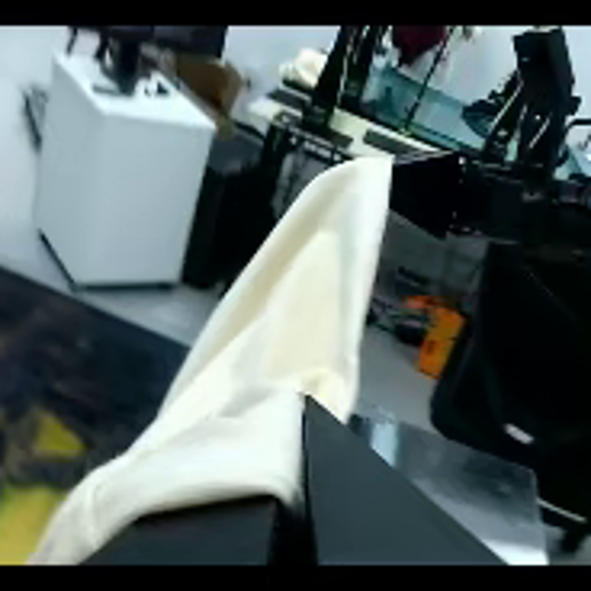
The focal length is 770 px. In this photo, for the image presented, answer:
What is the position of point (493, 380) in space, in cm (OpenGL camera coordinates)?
(48.9, -21.1, -190.8)

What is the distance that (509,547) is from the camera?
1138mm

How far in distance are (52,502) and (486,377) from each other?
1267 mm

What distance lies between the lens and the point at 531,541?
1.167m

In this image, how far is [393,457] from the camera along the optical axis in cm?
124.8

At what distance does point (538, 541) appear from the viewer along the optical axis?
1.172 m

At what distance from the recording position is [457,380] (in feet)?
6.696

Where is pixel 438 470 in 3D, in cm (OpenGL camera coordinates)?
(23.3, -28.6, -125.5)

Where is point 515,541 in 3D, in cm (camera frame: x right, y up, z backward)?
(33.1, -37.0, -115.4)

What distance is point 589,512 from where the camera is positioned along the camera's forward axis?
2.061 meters

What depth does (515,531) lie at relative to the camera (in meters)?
1.175

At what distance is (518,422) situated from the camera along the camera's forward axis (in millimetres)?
1918

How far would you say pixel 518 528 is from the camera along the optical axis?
46.72 inches

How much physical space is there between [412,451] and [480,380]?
2.478 ft
